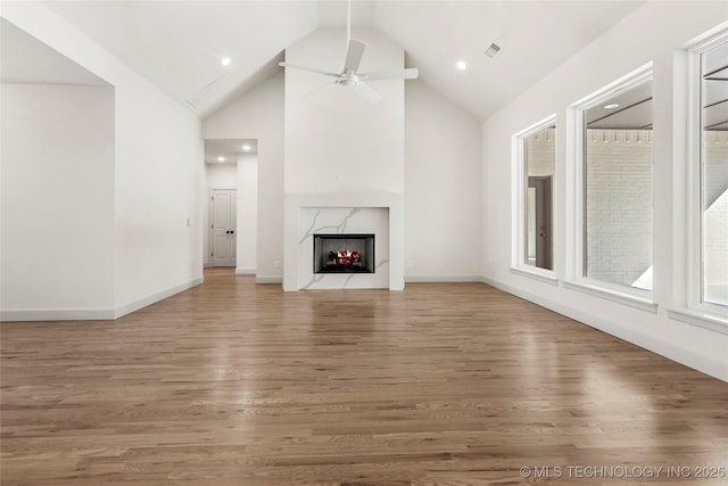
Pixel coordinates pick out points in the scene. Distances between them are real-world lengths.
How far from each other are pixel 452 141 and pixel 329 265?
10.2 ft

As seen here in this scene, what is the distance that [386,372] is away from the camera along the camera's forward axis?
2545mm

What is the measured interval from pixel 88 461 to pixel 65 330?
8.79 ft

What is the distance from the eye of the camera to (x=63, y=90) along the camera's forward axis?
13.2 ft

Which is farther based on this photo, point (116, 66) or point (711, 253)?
point (116, 66)

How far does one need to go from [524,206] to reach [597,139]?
1.78 m

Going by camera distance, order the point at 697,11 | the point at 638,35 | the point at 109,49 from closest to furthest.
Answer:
1. the point at 697,11
2. the point at 638,35
3. the point at 109,49

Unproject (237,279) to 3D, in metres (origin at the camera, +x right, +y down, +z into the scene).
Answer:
(-2.45, 0.70, 7.70)

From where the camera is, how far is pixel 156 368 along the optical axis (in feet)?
8.65

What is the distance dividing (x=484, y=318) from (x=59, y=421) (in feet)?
11.7

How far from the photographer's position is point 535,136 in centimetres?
555

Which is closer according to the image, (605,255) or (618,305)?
(618,305)

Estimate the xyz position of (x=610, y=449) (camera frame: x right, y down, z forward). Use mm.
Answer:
(1008, 843, 1632)

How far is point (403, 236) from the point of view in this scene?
6410mm

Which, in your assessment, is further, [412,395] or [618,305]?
[618,305]

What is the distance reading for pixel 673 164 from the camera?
2.86 meters

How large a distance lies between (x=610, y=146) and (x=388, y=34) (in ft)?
12.7

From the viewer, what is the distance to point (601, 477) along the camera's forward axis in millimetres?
1450

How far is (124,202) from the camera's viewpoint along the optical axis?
4.33m

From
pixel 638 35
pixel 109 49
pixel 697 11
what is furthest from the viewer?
pixel 109 49

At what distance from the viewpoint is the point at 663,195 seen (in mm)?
2949

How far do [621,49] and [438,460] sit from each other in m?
3.64

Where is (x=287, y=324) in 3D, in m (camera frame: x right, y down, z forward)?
(-0.75, 0.80, 3.90)
